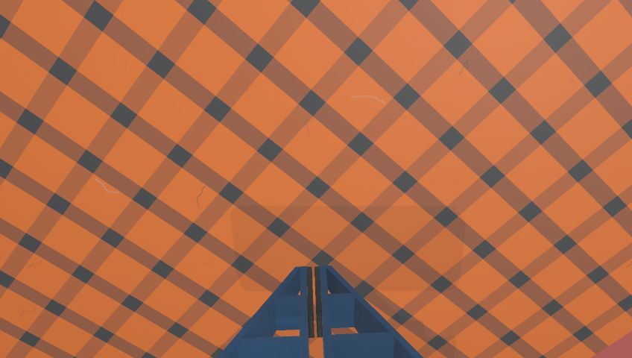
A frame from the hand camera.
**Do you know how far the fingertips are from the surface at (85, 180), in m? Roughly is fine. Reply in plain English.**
Distance is 0.09 m.

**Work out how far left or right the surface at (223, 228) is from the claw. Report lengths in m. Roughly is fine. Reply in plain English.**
Close to 0.03 m to the left.

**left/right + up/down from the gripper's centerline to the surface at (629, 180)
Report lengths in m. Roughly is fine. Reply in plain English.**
0.11 m to the right and 0.00 m up, then it's aligned.

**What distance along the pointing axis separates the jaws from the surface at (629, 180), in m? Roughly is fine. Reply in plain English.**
0.04 m in the pointing direction.

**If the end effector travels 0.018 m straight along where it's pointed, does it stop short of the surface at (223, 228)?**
yes

